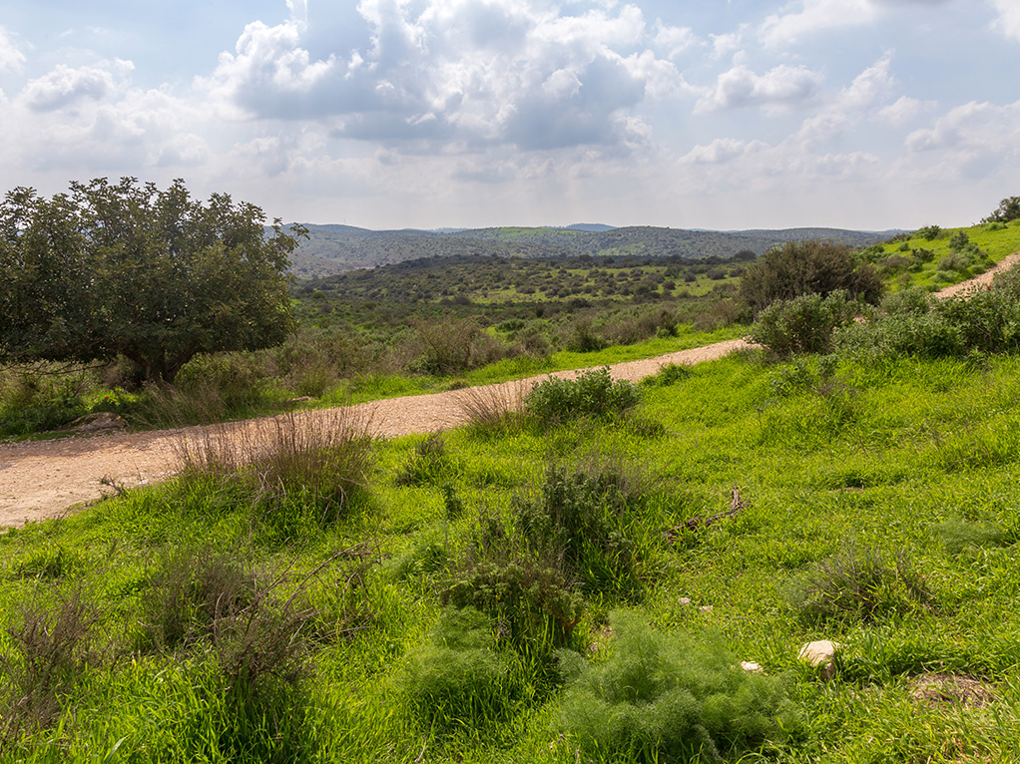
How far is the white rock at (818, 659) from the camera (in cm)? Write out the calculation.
Endpoints: (798, 657), (835, 657)
Physical size ≈ 17.5 cm
Size in the image = 835 - 798 = 37 px
Focal length ≈ 570 px
Distance from the camera = focal length × physical size / size in the image = 570 × 17.5 / 37 = 269.6 cm
